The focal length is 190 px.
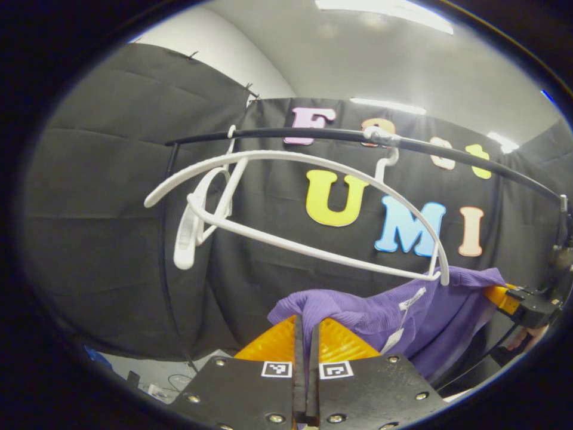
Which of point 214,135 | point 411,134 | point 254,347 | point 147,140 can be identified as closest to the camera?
point 254,347

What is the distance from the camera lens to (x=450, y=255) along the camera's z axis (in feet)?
2.25

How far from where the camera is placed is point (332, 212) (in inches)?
37.38

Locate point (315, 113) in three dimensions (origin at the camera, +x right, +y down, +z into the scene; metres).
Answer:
(0.175, -0.747, 1.068)

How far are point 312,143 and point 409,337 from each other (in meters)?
1.09

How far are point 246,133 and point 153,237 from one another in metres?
0.81

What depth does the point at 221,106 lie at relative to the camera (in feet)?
3.48

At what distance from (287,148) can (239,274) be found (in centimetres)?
86.4

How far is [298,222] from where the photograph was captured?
0.98m

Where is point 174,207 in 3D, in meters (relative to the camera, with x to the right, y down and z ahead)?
(-0.588, -0.047, 0.878)

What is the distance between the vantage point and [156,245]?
79.0 centimetres

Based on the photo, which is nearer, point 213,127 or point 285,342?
point 285,342

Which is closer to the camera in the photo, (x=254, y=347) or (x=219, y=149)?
(x=254, y=347)

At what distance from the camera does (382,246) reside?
82.9cm

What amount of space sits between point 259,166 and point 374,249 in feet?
2.66

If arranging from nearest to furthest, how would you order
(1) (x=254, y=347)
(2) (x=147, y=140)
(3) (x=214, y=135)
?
(1) (x=254, y=347) → (3) (x=214, y=135) → (2) (x=147, y=140)

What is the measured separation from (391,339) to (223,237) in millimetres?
985

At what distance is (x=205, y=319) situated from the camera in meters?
0.98

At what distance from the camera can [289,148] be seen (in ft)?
3.50

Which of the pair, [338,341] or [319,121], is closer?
[338,341]

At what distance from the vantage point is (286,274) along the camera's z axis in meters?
0.90

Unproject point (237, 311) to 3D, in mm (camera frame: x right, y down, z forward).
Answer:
(-309, 665, 1006)

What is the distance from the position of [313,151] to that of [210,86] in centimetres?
90.1
